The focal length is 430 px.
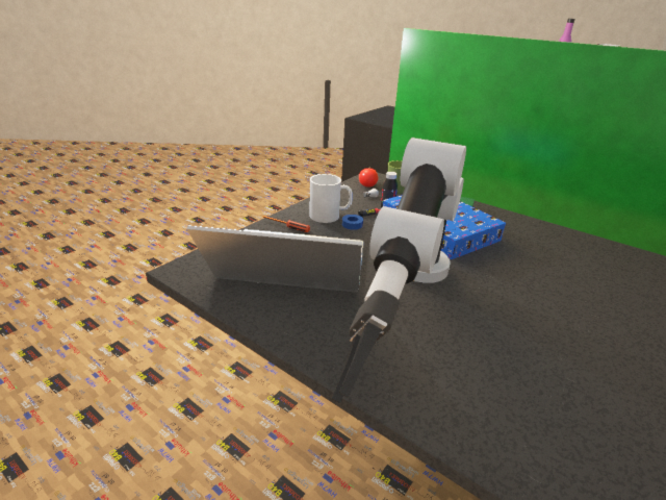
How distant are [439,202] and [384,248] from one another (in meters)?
0.154

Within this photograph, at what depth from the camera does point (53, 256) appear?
2.283 meters

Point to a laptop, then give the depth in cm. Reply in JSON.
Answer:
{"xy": [281, 257], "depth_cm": 85.1}

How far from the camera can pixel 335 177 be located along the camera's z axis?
1.245 m

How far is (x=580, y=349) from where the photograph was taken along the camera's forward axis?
0.823 m

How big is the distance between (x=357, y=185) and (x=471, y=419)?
959mm

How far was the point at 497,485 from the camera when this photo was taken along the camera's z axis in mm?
583

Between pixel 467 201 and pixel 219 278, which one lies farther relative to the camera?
pixel 467 201

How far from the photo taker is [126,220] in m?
2.673

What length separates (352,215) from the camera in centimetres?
124.5

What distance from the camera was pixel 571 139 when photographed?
52.52 inches

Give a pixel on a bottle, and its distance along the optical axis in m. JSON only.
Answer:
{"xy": [389, 186], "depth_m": 1.290}

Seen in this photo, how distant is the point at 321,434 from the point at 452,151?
105.2 centimetres

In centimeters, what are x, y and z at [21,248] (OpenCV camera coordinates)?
(-170.0, -0.9, 234.1)

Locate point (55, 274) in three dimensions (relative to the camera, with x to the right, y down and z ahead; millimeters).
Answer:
(-1386, 122, 2146)

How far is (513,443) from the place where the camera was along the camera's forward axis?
2.102 feet

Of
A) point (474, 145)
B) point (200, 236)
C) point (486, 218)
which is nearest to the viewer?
point (200, 236)

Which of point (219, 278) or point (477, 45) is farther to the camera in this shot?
point (477, 45)

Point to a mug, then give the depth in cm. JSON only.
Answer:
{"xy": [327, 198], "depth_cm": 119.9}

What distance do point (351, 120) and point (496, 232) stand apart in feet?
6.122
